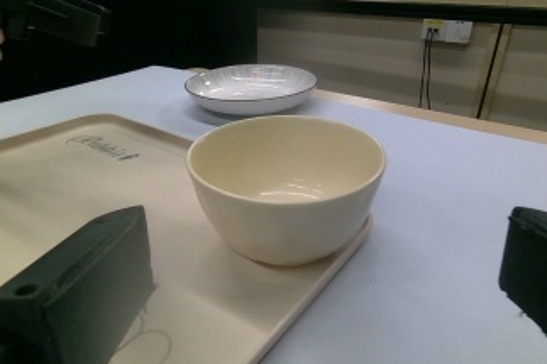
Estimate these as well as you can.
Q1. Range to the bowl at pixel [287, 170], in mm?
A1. The bowl at pixel [287, 170] sits about 295mm away.

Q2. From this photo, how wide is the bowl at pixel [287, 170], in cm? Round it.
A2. It's about 10cm across.

